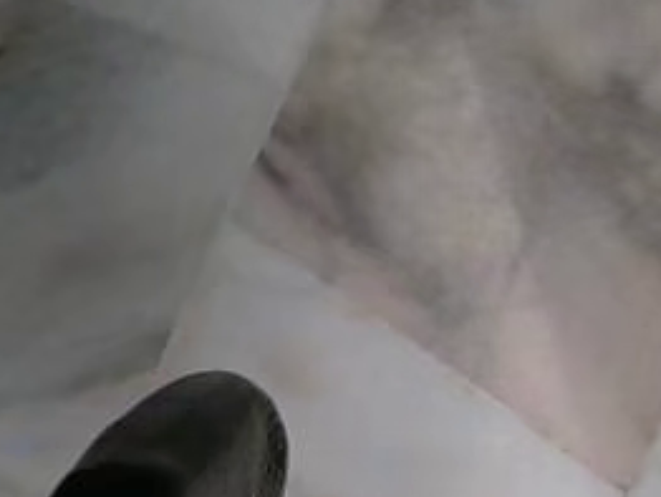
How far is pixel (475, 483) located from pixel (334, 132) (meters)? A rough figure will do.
About 0.24 m apart.
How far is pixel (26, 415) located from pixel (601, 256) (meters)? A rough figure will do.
About 0.38 m apart.
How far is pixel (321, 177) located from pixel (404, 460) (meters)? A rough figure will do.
About 0.19 m apart.
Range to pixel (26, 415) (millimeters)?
I'd estimate 647 mm.
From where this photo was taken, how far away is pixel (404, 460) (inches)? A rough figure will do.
25 in.
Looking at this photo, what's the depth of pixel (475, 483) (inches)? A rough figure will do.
Close to 24 in.
